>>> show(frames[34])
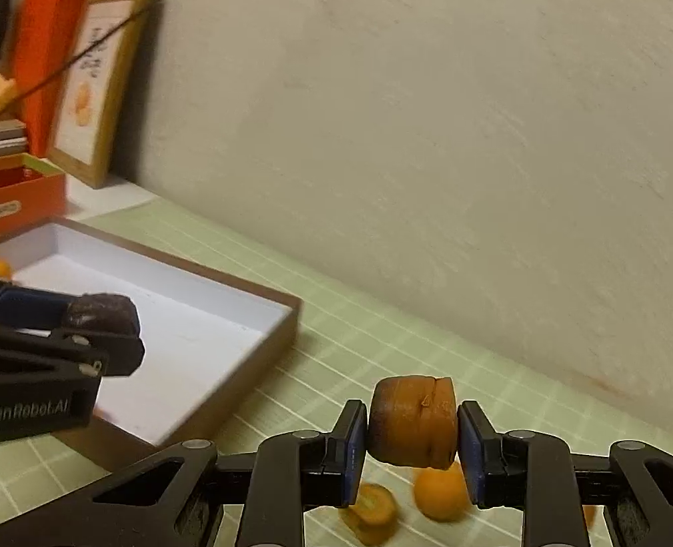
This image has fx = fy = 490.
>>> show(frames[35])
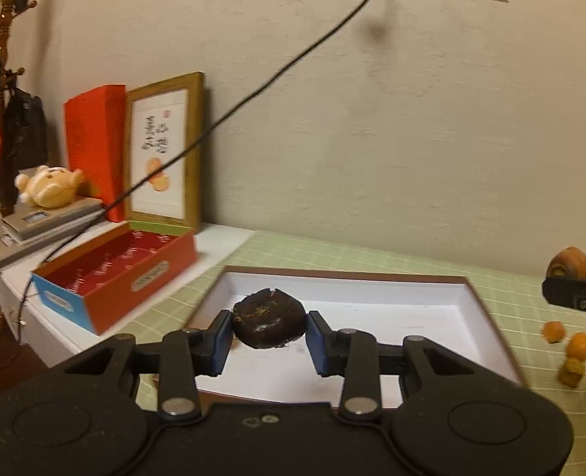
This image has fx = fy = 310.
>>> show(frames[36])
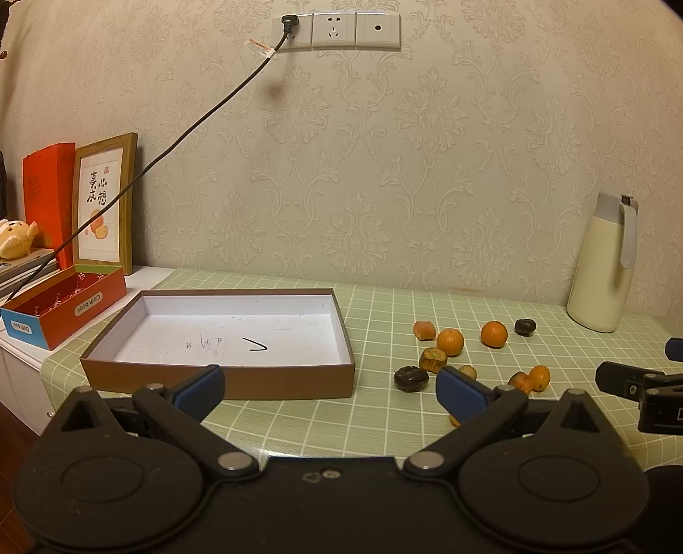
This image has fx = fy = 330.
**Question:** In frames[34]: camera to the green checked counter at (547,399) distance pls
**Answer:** Maybe 419 mm.

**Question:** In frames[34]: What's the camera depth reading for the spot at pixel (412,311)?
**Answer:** About 561 mm from the camera.

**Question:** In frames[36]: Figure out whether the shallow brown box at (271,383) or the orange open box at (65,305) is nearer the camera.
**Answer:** Going with the shallow brown box.

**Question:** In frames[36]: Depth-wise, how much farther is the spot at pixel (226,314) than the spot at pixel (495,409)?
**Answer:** Close to 429 mm.

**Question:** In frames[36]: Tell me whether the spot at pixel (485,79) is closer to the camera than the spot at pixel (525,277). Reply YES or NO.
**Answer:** YES

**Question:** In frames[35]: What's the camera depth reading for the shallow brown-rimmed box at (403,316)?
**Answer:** 372 mm.

